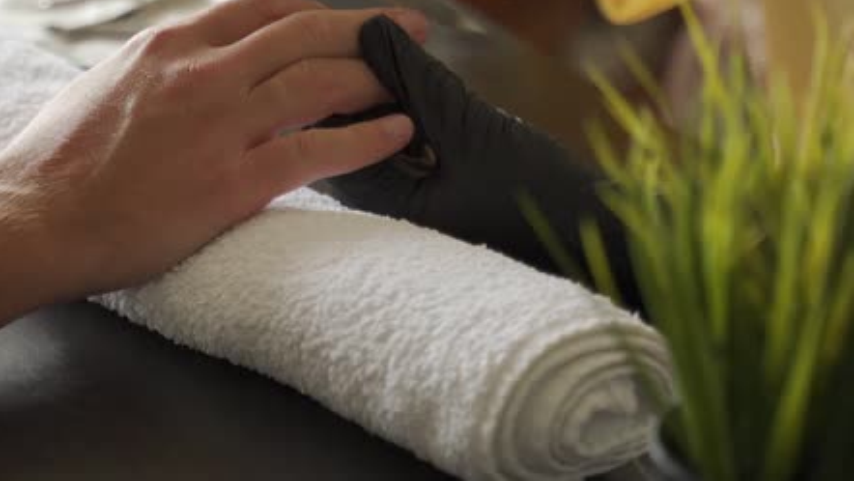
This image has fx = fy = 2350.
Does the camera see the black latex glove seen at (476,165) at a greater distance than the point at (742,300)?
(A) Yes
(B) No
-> A
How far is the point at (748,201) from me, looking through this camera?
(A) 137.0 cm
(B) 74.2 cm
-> B
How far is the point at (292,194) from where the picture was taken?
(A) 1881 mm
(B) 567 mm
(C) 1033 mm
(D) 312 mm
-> C
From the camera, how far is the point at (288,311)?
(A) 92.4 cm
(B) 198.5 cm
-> A
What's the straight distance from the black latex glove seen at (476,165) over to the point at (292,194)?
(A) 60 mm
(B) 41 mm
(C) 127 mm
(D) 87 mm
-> D
